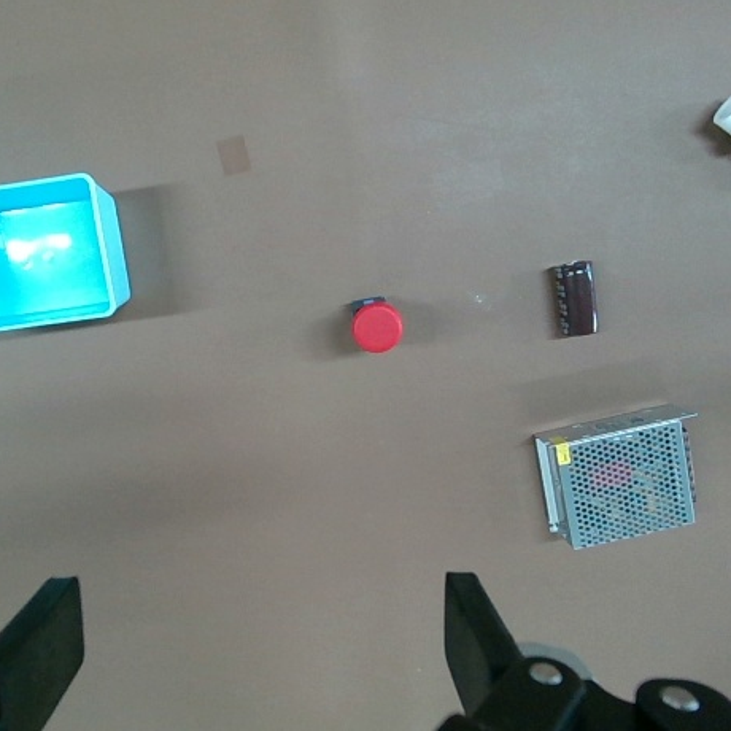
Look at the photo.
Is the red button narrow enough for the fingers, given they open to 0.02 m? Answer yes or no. No
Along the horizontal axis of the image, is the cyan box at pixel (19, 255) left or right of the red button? Left
